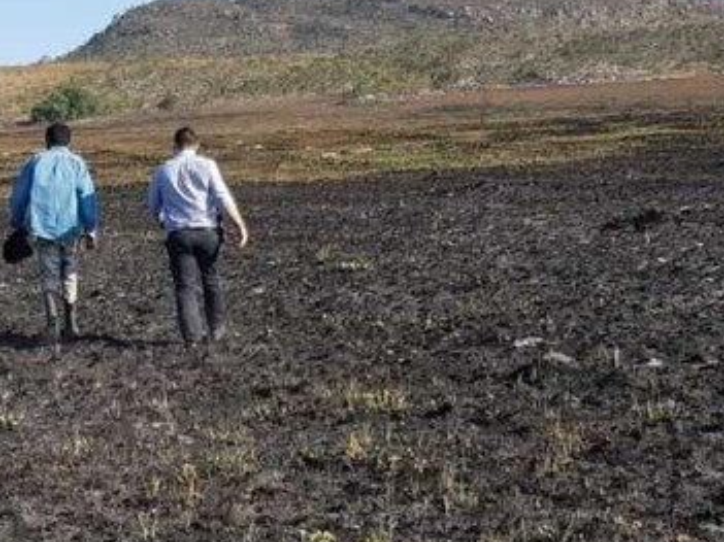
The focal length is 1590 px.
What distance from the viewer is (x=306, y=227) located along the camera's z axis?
28.8 metres

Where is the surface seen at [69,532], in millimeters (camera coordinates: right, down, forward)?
(-1733, 1561, 9352)

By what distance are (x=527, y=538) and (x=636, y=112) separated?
72.4 m

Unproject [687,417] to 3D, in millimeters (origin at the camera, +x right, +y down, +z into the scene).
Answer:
(2323, 1059, 12035)

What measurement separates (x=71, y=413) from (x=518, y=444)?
3593 mm

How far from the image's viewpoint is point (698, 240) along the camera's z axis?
23.3 meters

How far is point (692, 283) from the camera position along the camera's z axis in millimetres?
18950

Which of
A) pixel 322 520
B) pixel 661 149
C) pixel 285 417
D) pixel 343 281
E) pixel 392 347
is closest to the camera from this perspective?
pixel 322 520

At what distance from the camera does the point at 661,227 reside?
25288 mm

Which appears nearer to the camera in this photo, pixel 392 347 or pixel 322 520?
pixel 322 520

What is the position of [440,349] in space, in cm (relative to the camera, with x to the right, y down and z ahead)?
(71, 74, 1524)

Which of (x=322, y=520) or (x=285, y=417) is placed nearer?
(x=322, y=520)

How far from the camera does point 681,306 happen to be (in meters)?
17.3

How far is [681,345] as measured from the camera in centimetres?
1497

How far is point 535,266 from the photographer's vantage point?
2116cm

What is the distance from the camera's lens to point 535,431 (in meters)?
11.8

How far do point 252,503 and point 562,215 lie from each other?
19439mm

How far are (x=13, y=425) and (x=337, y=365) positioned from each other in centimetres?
348

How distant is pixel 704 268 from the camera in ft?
66.1

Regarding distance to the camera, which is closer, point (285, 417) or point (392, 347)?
point (285, 417)

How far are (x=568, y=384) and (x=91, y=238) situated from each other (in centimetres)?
472

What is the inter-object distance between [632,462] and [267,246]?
15221mm

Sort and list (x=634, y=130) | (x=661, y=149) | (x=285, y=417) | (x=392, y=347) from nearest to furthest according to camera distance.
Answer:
1. (x=285, y=417)
2. (x=392, y=347)
3. (x=661, y=149)
4. (x=634, y=130)
